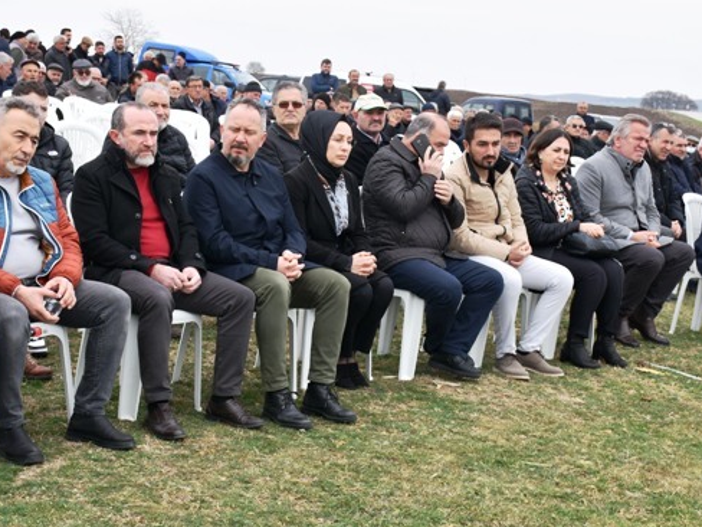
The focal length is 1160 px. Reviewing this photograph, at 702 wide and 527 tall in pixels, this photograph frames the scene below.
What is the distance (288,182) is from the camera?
19.2 feet

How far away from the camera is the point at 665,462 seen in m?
5.04

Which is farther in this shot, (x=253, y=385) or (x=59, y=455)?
(x=253, y=385)

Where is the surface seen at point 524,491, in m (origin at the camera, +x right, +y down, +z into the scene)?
(0.66, 0.87, 4.43)

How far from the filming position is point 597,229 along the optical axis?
7172mm

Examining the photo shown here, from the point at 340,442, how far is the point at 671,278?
12.9 feet

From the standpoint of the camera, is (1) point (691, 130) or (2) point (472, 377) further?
(1) point (691, 130)

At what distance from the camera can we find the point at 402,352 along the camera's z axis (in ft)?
20.4

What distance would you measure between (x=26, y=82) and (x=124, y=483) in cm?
333

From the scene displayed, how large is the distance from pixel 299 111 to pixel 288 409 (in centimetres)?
214

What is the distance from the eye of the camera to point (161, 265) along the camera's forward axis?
5.00 meters

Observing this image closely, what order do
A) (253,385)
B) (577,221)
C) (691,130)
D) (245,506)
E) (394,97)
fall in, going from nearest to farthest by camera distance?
(245,506)
(253,385)
(577,221)
(394,97)
(691,130)

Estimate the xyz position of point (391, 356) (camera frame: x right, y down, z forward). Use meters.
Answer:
(0.24, 0.55, 6.81)

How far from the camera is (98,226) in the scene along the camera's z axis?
495 centimetres

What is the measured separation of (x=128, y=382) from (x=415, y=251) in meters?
1.97

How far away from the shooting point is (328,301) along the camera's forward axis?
5552mm

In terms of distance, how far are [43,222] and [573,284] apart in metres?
3.46

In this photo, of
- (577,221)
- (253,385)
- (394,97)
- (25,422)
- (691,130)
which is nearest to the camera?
(25,422)

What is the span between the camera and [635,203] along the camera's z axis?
799 centimetres

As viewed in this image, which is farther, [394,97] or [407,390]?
[394,97]

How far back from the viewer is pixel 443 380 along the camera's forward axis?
6339mm

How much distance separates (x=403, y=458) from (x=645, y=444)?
1281 millimetres

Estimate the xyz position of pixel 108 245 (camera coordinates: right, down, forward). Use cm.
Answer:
(-104, -8, 493)
